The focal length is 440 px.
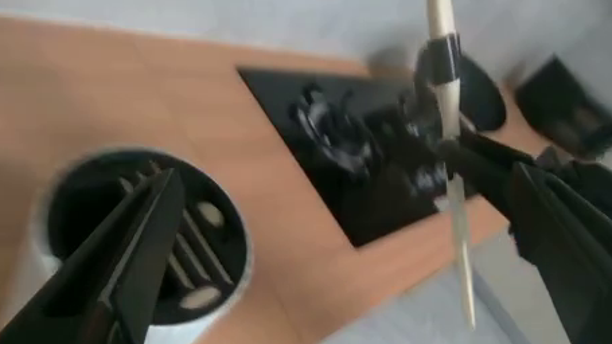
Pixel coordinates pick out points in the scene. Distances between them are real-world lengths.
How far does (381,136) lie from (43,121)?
0.610 meters

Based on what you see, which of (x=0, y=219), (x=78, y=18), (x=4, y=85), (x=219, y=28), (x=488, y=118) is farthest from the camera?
(x=488, y=118)

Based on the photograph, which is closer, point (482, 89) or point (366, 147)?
point (366, 147)

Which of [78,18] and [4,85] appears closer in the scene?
[4,85]

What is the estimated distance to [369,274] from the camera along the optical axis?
2.155 ft

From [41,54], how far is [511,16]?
1228mm

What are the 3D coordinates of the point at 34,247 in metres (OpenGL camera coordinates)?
(-0.153, -0.043, -0.246)

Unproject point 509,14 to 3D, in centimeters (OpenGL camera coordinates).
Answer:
(59.2, 45.8, -129.1)

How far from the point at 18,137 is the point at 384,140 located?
0.642 metres

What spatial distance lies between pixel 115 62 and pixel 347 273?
0.459 metres

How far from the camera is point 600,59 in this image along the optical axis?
1.714 meters

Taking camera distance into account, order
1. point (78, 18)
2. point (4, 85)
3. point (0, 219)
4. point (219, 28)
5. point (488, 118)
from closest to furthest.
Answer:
point (0, 219) < point (4, 85) < point (78, 18) < point (219, 28) < point (488, 118)

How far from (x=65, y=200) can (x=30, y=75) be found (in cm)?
40.0

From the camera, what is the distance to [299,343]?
1.677ft

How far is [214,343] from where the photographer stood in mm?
460

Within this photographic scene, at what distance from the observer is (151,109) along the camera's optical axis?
63.5 centimetres

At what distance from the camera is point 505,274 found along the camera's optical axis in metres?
2.040

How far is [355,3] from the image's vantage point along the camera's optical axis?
932mm

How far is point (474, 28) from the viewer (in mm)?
1251

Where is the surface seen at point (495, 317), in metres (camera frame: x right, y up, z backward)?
(0.952, -0.732, -2.131)

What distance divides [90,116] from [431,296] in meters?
1.875

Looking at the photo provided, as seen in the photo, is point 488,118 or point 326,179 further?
point 488,118

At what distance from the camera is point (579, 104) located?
5.155 feet
